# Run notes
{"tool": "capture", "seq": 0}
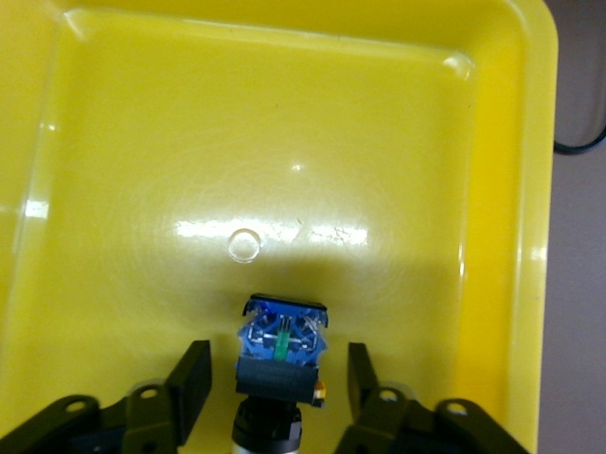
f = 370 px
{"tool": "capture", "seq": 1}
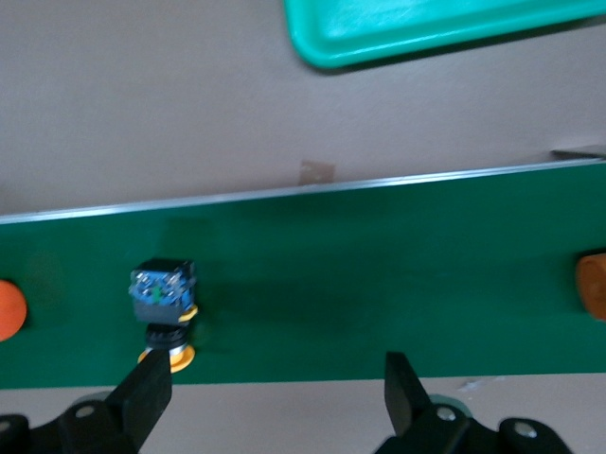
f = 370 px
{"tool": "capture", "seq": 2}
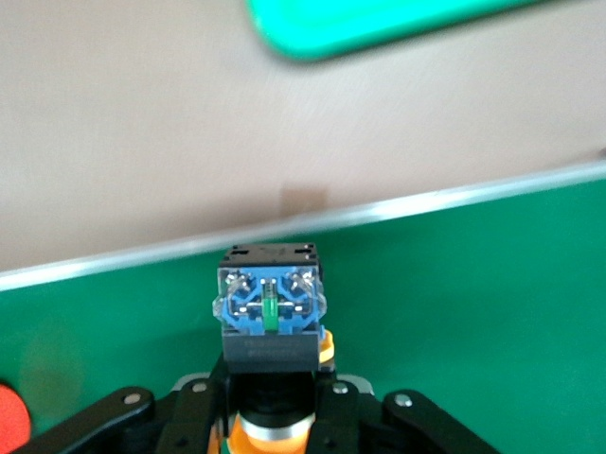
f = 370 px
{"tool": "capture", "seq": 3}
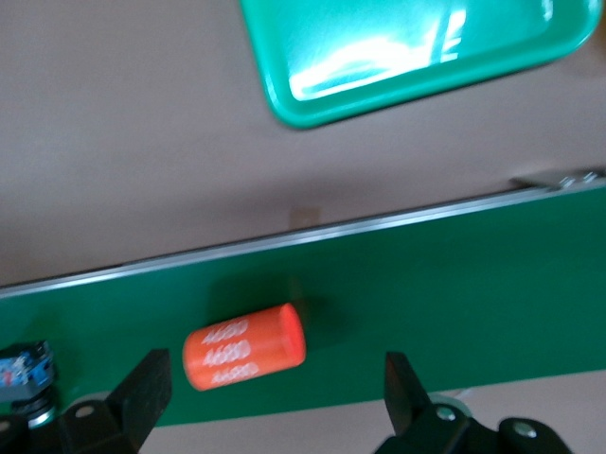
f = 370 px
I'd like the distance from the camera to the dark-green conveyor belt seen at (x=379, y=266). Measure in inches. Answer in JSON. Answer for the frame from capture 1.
{"result_in": 9.8}
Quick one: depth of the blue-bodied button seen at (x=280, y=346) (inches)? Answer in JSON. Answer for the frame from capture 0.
{"result_in": 5.8}
